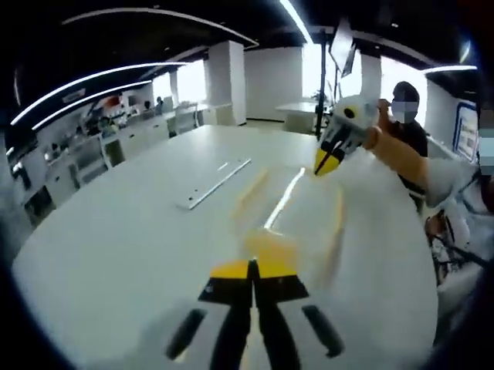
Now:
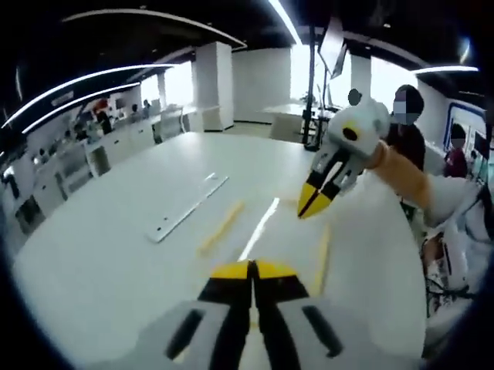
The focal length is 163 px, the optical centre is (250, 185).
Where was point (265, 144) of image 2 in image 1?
[281, 134]
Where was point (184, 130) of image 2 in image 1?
[198, 126]
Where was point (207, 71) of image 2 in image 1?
[219, 69]
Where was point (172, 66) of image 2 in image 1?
[184, 64]
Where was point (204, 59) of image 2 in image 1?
[216, 58]
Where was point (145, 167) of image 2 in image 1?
[168, 153]
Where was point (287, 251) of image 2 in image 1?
[308, 215]
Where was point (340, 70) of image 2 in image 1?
[350, 69]
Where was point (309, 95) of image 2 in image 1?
[321, 93]
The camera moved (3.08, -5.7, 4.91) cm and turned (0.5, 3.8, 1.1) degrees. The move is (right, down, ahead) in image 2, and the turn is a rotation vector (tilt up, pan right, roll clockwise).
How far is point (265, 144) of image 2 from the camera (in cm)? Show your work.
In image 1: (281, 134)
Lens distortion: small
Corrected for the turn = (281, 134) rotated by (-0.5, -3.8, -1.1) degrees = (269, 136)
Parallax in y = 136 − 144 = -8 px, too small to triangulate
Depth ≈ 78.3 cm
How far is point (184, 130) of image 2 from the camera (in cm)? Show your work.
In image 1: (198, 126)
Lens distortion: too large to triangulate
Depth ≈ 265.3 cm
